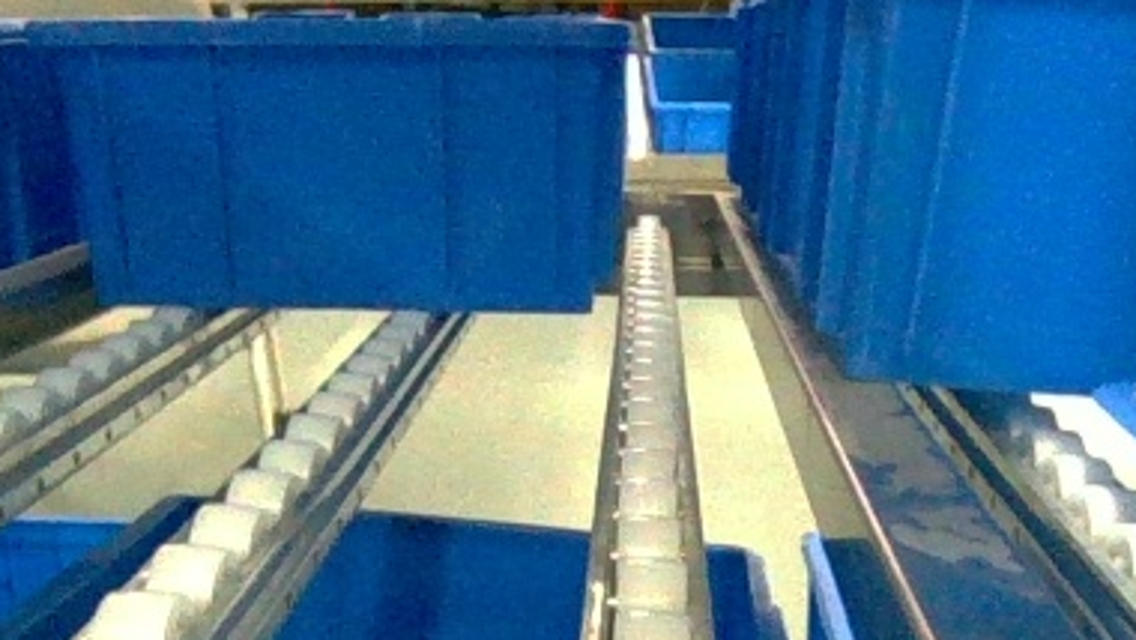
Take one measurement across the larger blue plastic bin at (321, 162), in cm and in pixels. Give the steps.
True span ≈ 31.8 cm
Opposite edges: (76, 162), (620, 162)
Apparent span = 620 − 76 = 544 px
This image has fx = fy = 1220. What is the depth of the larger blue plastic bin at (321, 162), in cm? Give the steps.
Depth = focal length × true span ÷ apparent span = 1220 × 31.8 ÷ 544 = 71.3 cm
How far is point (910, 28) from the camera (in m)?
0.44
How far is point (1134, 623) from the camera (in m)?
0.37
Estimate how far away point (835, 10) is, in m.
0.51
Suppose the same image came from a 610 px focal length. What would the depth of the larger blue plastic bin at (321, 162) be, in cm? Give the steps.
Depth = focal length × true span ÷ apparent span = 610 × 31.8 ÷ 544 = 35.7 cm
